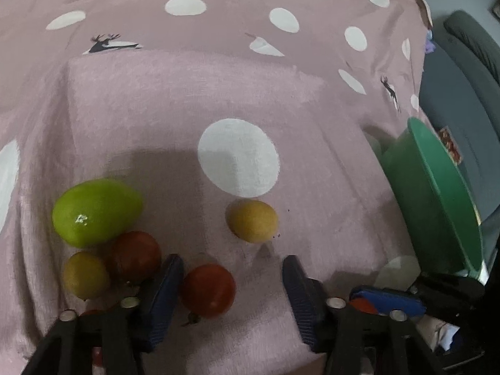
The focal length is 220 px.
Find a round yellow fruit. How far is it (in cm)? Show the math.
Location: (252, 220)
Edge pixels: (226, 221), (278, 221)
Size in pixels = 278 - 226 = 52 px
Actual size ~ 3.3 cm
Distance = focal length * actual size / size in pixels = 220 * 3.3 / 52 = 14.0 cm
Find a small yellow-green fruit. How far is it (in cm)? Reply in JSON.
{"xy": [85, 274], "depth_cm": 8.5}
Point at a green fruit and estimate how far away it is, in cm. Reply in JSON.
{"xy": [96, 211], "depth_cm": 9.1}
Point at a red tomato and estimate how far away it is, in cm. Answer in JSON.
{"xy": [134, 257], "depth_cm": 9.9}
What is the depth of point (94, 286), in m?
0.086
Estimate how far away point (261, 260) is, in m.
0.141
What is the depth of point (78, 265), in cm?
8.5
